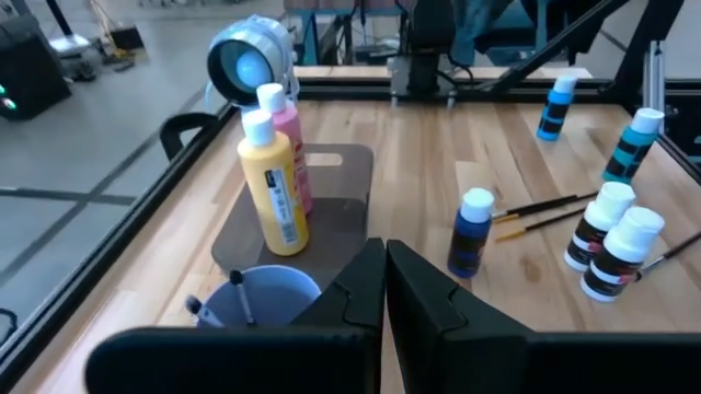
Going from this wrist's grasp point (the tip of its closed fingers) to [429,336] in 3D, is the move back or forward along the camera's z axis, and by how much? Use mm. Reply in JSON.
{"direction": "back", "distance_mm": 46}

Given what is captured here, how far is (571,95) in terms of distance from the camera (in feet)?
1.723

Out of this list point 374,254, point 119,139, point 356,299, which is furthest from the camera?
point 119,139

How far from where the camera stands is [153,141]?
2.380m

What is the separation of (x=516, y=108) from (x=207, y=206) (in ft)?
1.847

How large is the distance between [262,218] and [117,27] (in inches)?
175.80

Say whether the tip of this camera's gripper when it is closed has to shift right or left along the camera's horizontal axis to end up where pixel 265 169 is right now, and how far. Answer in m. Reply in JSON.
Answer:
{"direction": "left", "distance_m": 0.091}

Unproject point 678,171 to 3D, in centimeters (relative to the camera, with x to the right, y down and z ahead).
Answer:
(46.0, -4.0, 49.4)

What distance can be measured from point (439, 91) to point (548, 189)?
0.987ft

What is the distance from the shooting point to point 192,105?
9.110ft

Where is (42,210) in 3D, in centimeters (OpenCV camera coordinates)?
(-165.8, 5.8, 187.2)

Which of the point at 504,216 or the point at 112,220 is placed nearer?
the point at 504,216

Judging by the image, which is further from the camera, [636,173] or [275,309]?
[636,173]

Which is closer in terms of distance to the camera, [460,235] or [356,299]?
[356,299]

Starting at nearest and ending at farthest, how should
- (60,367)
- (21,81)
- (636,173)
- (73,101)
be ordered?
(60,367) → (636,173) → (21,81) → (73,101)

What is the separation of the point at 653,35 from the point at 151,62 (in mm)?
4078

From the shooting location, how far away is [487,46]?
189.3 centimetres

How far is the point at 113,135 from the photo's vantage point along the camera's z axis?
248.8 cm

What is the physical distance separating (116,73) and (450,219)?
13.213 feet

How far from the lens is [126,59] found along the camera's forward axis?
367.2 centimetres

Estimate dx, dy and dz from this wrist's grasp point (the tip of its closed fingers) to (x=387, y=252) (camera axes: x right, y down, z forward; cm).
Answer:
(-0.1, -0.5, -1.5)

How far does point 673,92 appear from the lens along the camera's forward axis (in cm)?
63.4

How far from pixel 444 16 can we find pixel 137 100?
10.121 feet

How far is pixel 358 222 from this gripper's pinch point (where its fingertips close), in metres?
0.341

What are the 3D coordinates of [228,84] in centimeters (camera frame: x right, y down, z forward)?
(-20.9, -19.4, 59.5)

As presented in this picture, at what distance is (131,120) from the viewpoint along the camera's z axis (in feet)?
8.651

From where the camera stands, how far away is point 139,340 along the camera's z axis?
0.115ft
